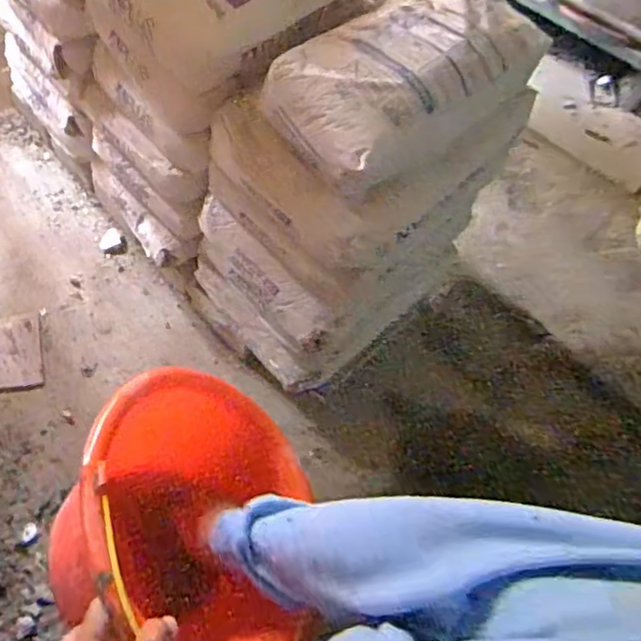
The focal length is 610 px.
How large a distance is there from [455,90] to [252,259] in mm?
491

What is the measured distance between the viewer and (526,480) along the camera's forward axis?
1.569m

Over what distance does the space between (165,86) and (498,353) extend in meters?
1.003

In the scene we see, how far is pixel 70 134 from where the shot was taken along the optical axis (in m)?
1.451

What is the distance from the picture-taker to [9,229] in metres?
1.560

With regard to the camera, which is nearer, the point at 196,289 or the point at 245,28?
the point at 245,28

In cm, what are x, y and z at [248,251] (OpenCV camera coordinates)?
(-14.9, -14.1, 123.1)

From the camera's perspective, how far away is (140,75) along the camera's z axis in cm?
110.0

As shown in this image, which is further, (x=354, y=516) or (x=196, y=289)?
(x=196, y=289)

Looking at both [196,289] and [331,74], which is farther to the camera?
[196,289]

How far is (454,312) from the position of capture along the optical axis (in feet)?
5.210

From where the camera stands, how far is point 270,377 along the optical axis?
148.4cm

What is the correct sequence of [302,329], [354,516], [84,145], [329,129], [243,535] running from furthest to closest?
[84,145]
[302,329]
[329,129]
[243,535]
[354,516]

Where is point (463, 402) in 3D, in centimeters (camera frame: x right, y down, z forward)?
(31.3, 17.1, 156.9)

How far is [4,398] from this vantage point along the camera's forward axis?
1.417 m

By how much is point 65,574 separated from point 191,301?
3.193 ft

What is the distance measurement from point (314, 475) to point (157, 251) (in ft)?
2.095

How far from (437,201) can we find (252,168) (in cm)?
33.6

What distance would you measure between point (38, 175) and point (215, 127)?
84.7 cm

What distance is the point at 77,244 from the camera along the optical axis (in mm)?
1580

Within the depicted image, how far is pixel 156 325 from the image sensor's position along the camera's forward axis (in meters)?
1.546

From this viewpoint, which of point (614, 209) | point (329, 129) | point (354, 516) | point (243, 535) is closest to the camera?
point (354, 516)

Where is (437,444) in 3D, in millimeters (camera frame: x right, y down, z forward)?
(248, 265, 1555)
